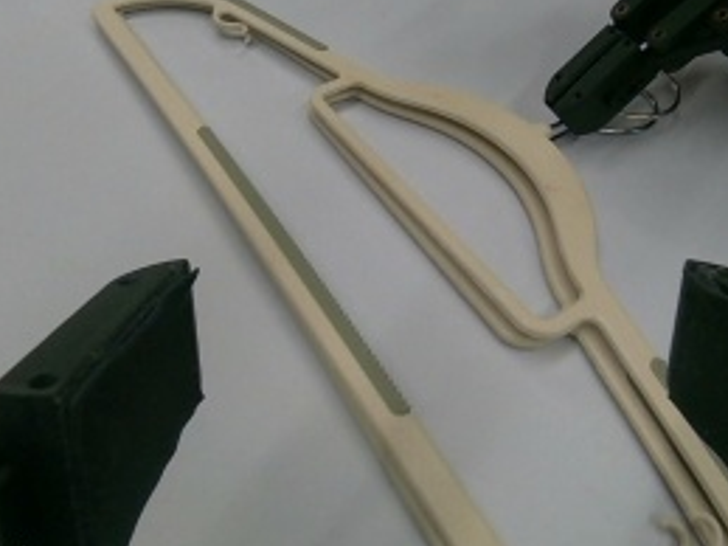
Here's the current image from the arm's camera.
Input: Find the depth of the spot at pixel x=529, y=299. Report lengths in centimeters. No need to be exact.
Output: 21 cm
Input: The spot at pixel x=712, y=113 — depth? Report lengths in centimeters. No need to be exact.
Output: 28 cm
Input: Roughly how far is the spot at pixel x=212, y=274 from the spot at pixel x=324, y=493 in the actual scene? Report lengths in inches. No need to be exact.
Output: 3 in
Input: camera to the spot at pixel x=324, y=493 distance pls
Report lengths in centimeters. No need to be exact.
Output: 17 cm
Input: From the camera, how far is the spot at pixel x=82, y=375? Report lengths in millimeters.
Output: 68 mm
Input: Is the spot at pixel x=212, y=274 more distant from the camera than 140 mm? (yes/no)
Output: yes
